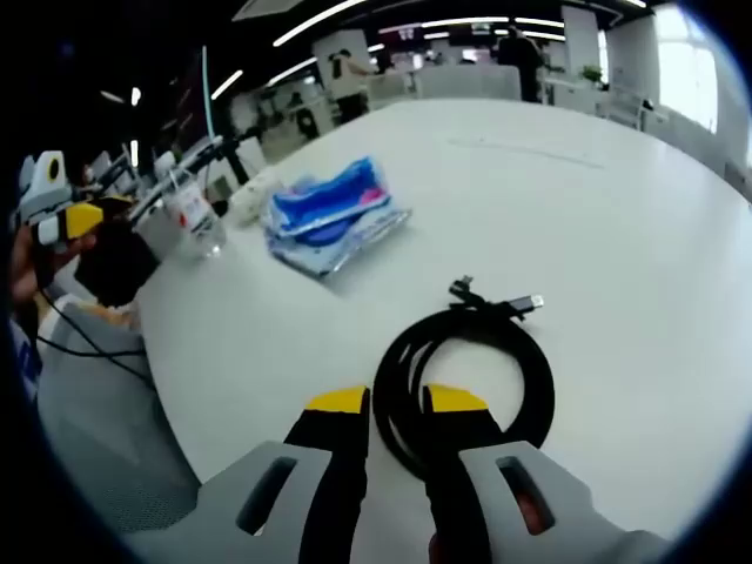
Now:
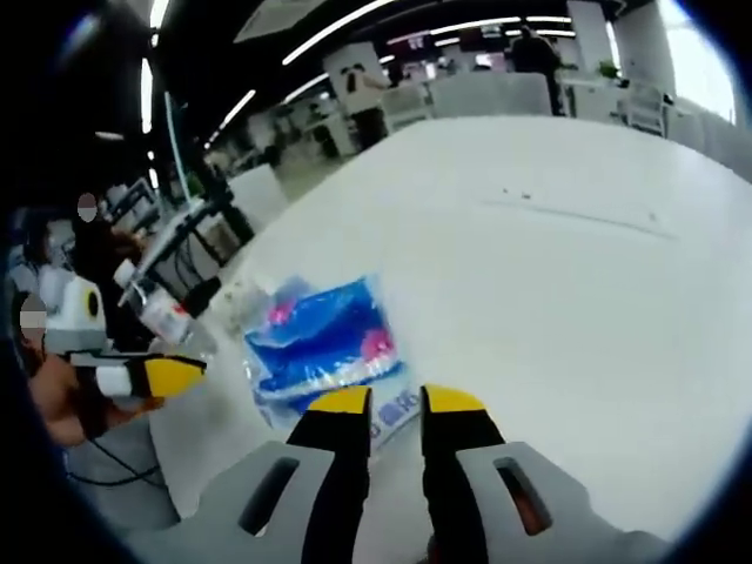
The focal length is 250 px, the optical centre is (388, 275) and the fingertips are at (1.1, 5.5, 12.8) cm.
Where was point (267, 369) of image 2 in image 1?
[286, 217]
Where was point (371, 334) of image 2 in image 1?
[367, 191]
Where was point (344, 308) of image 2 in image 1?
[352, 172]
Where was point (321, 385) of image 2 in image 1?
[330, 220]
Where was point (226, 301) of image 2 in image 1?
[248, 192]
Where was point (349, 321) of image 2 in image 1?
[354, 180]
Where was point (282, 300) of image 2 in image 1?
[296, 188]
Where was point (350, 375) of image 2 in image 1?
[353, 211]
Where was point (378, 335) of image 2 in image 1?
[373, 191]
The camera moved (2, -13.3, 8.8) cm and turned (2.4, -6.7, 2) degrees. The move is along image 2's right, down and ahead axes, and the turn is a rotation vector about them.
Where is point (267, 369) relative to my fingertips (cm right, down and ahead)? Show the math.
Match in image 1: (286, 217)
Lens distortion: too large to triangulate
Depth by eye ≈ 18.9 cm
Right of the camera ≈ -10.6 cm
Down from the camera ≈ 8.3 cm
Offset = (right, down, depth) - fingertips = (-10.6, 8.3, 18.9) - (1.1, 5.5, 12.8) = (-11.7, 2.8, 6.1) cm
Would closing now pinch that exact spot? no
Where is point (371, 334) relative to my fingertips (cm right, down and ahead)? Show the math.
Match in image 1: (367, 191)
Lens distortion: small
Corrected for the turn = (367, 191) rotated by (-2.4, 6.7, -2) degrees = (394, 203)
Parallax in y = 203 - 334 = -131 px
Pixels from centre = 203 - 275 = -72 px
Depth = (focal length × move down - pixels from centre × move ahead) / parallax = (250 × (-13.3) - (-72) × 8.8) / (-131) = (-3325 - (-633.6)) / (-131) = -2691.4 / (-131) = 20.5 cm
Right of the camera = (x - centre x) × depth / focal length = (371 - 388) × 20.5 / 250 = -1.4 cm
Down from the camera = (y - centre y) × depth / focal length = (334 - 275) × 20.5 / 250 = 4.8 cm
Offset = (right, down, depth) - fingertips = (-1.4, 4.8, 20.5) - (1.1, 5.5, 12.8) = (-2.5, -0.7, 7.7) cm
Would closing now pinch that exact spot? no
